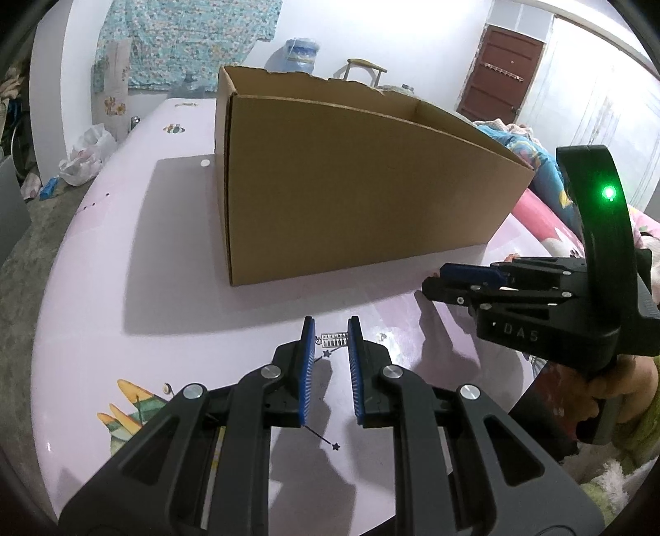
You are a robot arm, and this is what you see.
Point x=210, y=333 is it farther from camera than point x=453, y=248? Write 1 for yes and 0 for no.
0
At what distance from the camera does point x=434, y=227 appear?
The picture puts point x=434, y=227 at a depth of 191 millimetres.
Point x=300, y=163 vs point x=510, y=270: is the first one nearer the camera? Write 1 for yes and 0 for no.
1
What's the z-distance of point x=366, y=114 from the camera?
Looking through the camera, point x=366, y=114 is about 96 millimetres away.
